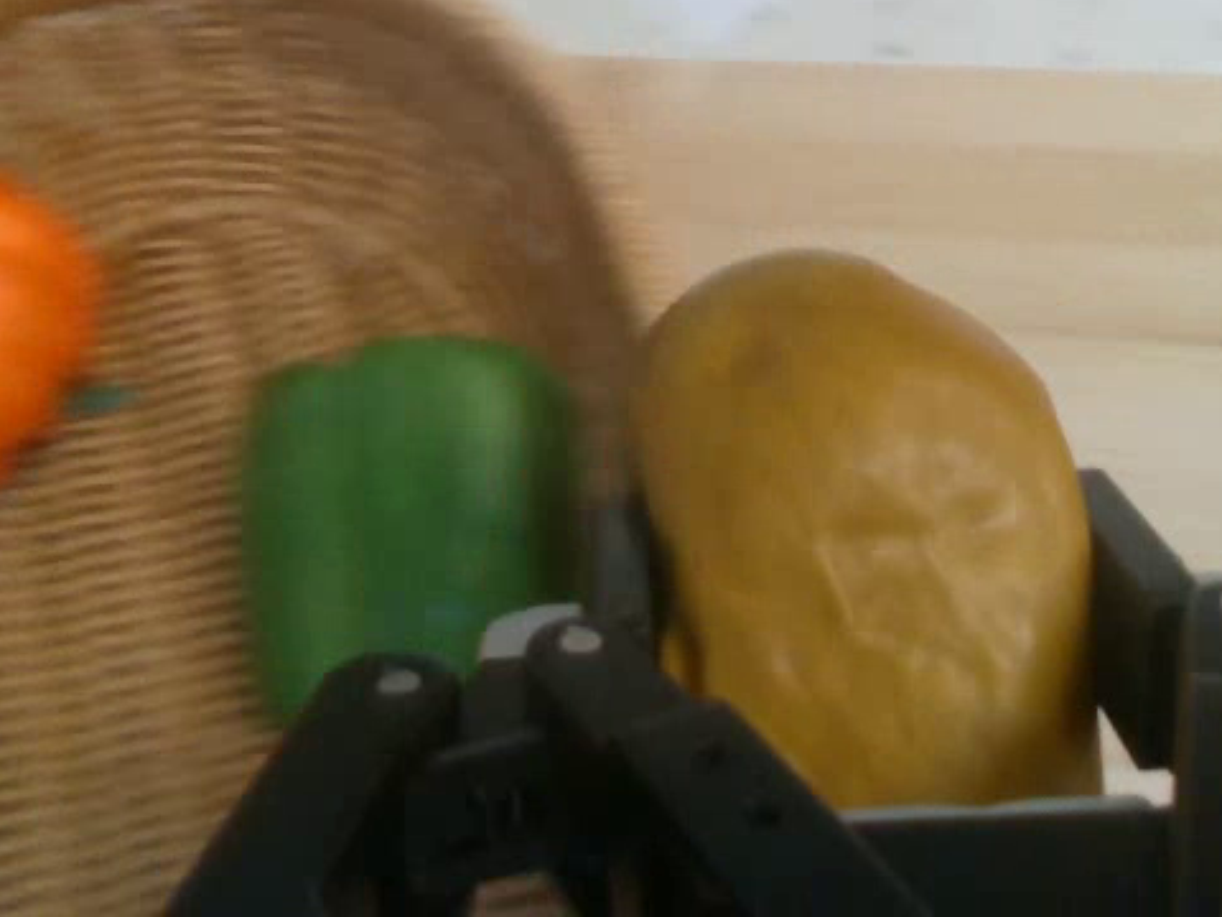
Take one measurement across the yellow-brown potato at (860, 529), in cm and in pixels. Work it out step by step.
Actual size: about 4.4 cm
Edges: (667, 547), (1085, 510)
Apparent size = sqrt((1085 - 667)^2 + (547 - 510)^2) = 420 px
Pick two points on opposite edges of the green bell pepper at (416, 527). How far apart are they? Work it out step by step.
Actual size: about 6.8 cm
Edges: (241, 543), (571, 513)
Apparent size = sqrt((571 - 241)^2 + (543 - 513)^2) = 331 px
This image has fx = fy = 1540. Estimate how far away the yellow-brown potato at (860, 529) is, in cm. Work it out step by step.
Depth = focal length * actual size / apparent size = 1540 * 4.4 / 420 = 16.1 cm
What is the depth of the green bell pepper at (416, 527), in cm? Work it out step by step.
Depth = focal length * actual size / apparent size = 1540 * 6.8 / 331 = 31.6 cm
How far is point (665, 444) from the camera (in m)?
0.17
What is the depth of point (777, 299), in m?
0.18
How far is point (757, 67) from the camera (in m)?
0.39
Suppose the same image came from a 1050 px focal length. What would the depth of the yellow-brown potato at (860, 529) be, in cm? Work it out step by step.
Depth = focal length * actual size / apparent size = 1050 * 4.4 / 420 = 11.0 cm
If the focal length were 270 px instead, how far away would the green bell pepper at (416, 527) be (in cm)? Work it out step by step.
Depth = focal length * actual size / apparent size = 270 * 6.8 / 331 = 5.5 cm
